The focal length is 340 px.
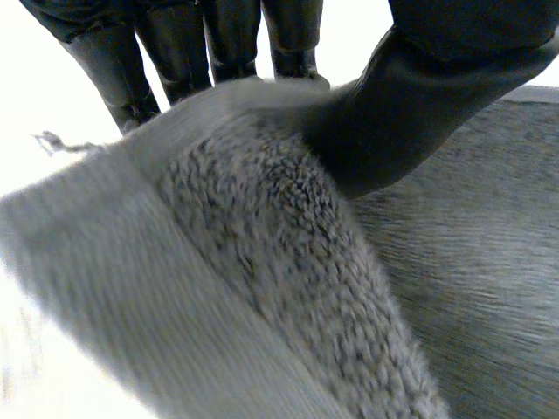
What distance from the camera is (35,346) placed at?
0.506 m

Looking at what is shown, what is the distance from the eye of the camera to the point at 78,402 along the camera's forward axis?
1.647 ft

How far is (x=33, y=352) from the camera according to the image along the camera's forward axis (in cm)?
50.4

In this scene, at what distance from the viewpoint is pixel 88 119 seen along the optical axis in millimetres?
563

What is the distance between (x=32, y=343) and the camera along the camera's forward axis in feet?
1.660

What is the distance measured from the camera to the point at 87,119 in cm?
56.3
